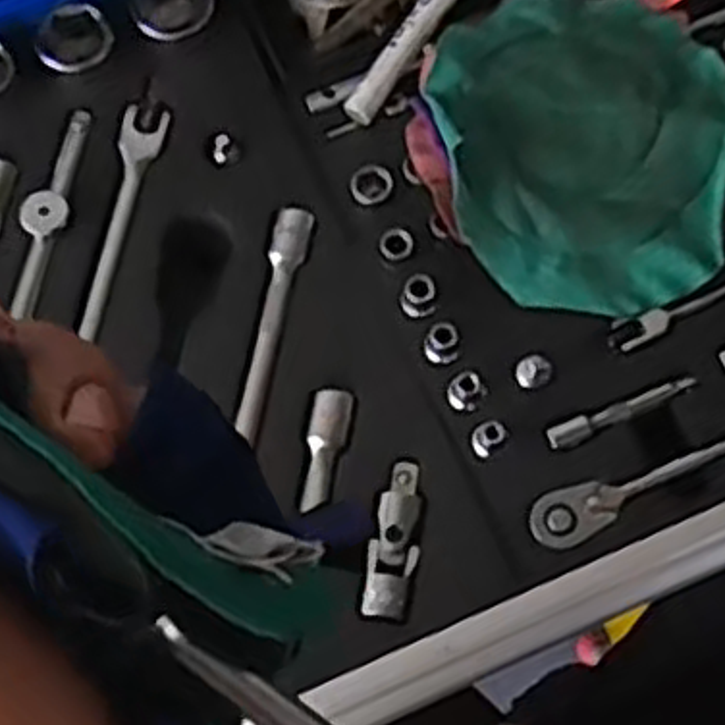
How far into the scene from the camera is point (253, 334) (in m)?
0.573

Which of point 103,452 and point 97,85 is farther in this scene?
point 97,85

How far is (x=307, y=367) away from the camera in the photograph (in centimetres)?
56.3

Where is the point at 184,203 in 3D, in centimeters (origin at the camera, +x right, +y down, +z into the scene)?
(-8.8, -7.7, 60.5)

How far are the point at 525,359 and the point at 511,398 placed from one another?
19mm

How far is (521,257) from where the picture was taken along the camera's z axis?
561mm

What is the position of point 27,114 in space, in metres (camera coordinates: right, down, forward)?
(-0.169, -0.124, 0.624)

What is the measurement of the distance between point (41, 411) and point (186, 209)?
1.328 feet

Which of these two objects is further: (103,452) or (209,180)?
(209,180)

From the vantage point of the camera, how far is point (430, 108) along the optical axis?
0.571 meters

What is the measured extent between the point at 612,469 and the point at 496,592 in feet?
0.259

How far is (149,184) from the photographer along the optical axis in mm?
609

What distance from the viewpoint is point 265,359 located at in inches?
22.28

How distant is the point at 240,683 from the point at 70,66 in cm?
46.7

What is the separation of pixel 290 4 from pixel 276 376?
20.7 cm

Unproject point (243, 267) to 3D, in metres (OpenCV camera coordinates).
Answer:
(-0.057, -0.045, 0.590)

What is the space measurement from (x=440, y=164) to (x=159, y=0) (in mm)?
185

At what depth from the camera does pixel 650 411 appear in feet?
1.808

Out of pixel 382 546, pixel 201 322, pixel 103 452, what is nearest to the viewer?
pixel 103 452

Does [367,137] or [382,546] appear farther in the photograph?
[367,137]

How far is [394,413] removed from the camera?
55.2cm

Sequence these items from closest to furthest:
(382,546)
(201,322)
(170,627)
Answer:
(170,627) < (382,546) < (201,322)

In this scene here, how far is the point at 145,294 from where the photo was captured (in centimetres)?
58.3
